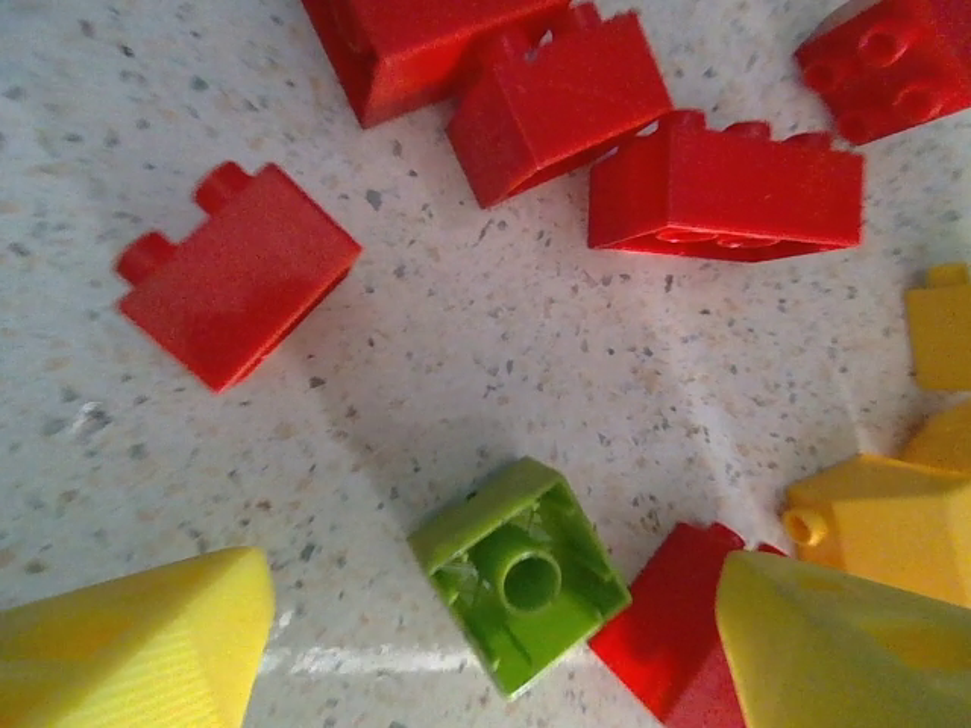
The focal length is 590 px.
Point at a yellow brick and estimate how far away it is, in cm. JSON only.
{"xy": [880, 525], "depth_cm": 13.9}
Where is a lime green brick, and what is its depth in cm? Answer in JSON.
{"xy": [521, 572], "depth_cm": 11.8}
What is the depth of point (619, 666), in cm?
12.9
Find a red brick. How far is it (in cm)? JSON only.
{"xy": [666, 625], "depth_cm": 12.7}
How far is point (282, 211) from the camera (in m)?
0.09
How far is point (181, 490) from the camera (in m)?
0.11
